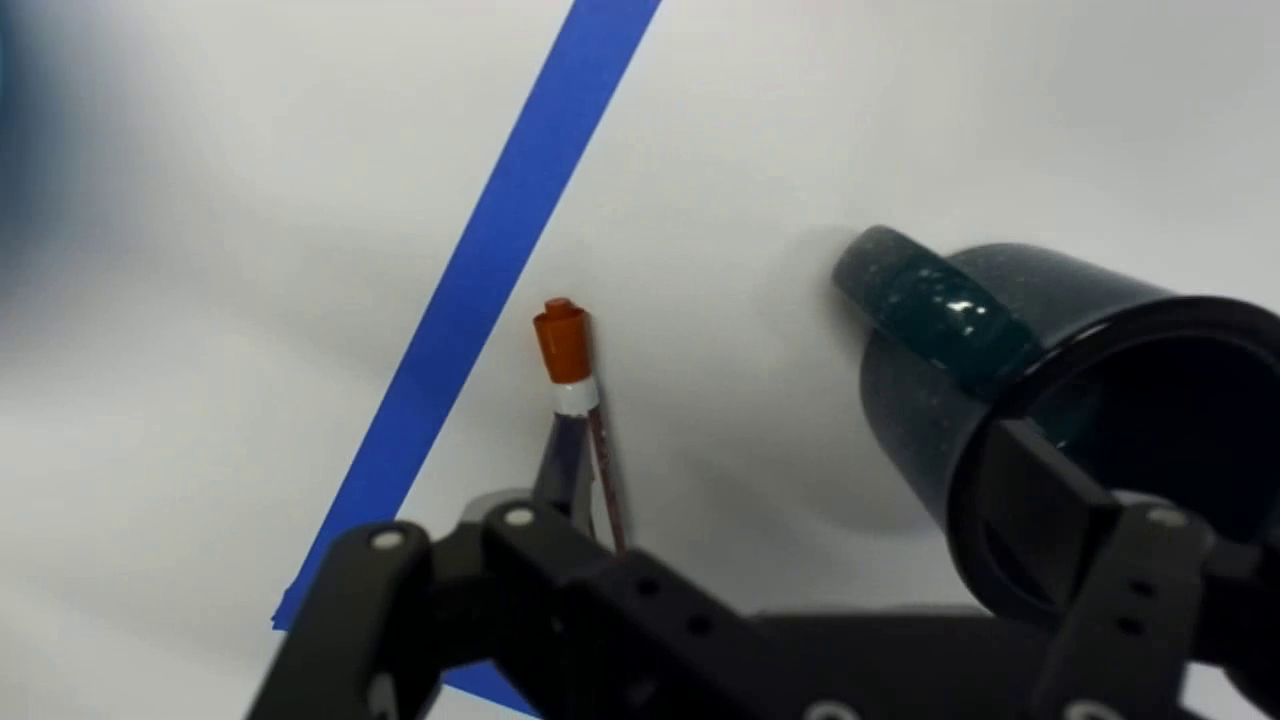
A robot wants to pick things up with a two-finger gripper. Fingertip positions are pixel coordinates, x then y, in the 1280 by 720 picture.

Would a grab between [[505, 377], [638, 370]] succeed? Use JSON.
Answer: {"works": true}

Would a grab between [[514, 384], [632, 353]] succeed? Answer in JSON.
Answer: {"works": true}

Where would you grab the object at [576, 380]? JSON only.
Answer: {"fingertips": [[515, 354], [620, 341]]}

